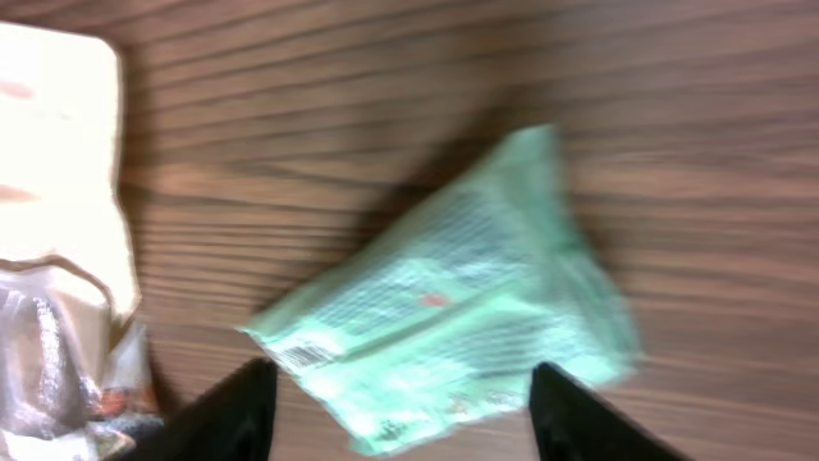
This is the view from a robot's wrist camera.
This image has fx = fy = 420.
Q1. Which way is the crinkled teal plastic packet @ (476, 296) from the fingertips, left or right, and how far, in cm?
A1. Right: 2.0 cm.

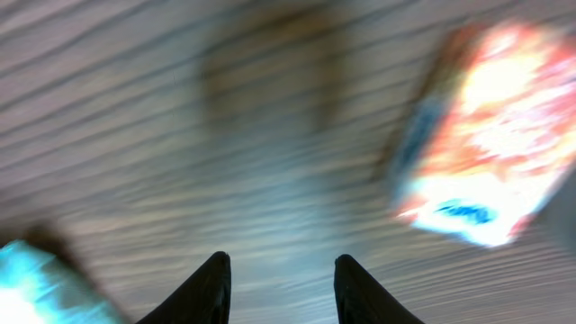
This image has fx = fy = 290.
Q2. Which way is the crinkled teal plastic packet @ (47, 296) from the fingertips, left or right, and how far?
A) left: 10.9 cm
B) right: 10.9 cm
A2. A

